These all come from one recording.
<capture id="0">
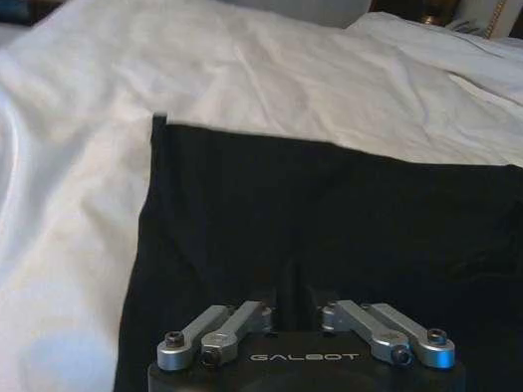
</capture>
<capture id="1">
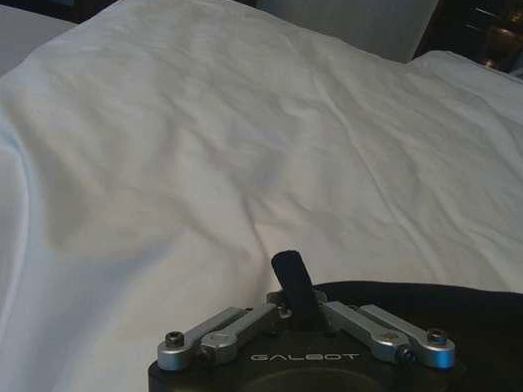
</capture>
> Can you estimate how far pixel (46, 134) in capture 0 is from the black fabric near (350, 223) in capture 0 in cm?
30.2 centimeters
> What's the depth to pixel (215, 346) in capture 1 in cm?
12.4 centimeters
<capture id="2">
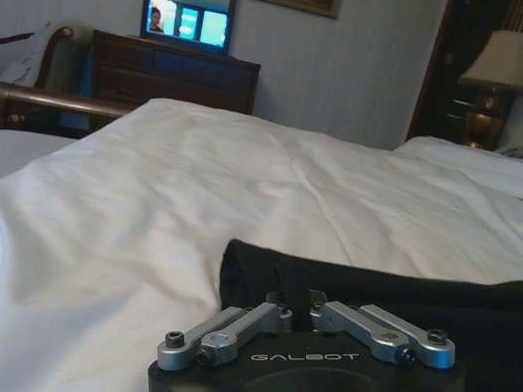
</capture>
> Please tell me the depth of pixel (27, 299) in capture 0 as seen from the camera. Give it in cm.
24.2 centimeters
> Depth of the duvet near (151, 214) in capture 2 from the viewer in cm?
40.2 centimeters
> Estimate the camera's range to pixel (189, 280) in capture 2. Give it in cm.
29.3 centimeters
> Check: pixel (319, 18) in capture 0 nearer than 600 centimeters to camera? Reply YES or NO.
YES
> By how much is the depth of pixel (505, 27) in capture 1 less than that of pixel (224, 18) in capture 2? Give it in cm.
95.6 centimeters
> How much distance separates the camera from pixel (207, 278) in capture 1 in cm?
22.3 centimeters
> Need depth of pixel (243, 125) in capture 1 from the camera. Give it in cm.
43.6 centimeters
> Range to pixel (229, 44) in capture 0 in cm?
85.2 centimeters
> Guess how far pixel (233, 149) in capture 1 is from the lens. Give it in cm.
38.0 centimeters
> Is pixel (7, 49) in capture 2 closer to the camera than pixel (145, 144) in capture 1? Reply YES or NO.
NO
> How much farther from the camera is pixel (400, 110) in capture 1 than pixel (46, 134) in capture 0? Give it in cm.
32.5 centimeters
